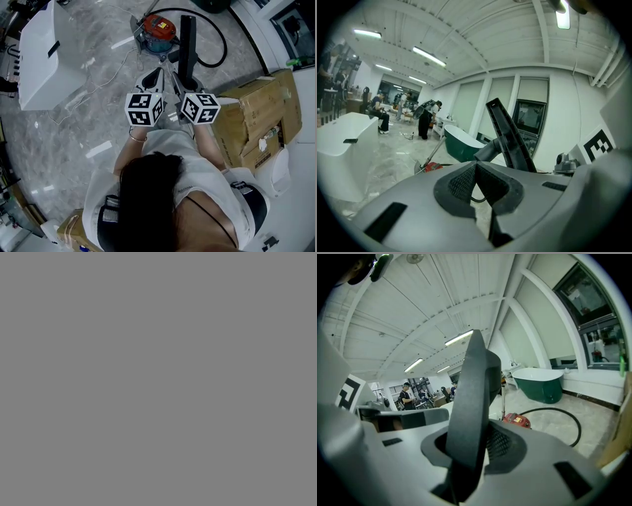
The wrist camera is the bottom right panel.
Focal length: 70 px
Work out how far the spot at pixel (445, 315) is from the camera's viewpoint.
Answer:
Maybe 1.50 meters.
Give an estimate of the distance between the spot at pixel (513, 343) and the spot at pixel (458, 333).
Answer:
Best guess: 2.09 meters.
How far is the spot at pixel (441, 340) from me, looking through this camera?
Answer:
Looks like 2.71 meters.
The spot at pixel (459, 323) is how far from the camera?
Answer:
Depth: 2.23 meters.
